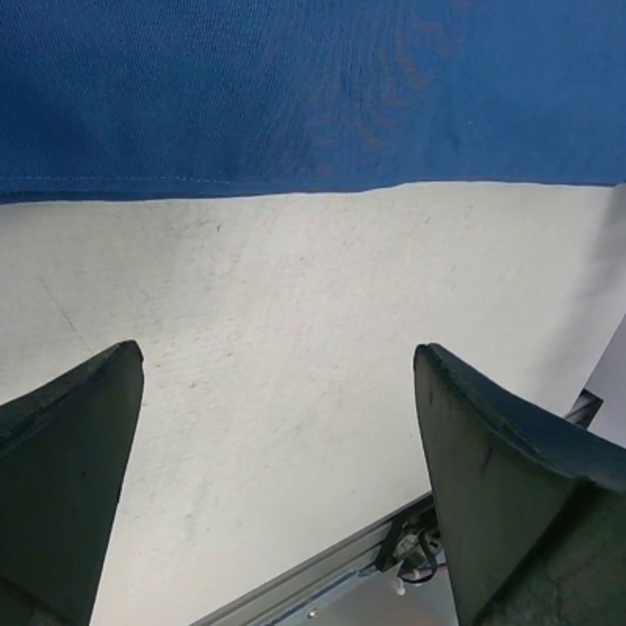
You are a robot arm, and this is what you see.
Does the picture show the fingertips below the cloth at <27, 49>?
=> yes
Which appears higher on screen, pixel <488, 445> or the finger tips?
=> the finger tips
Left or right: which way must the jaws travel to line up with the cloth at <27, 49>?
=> left
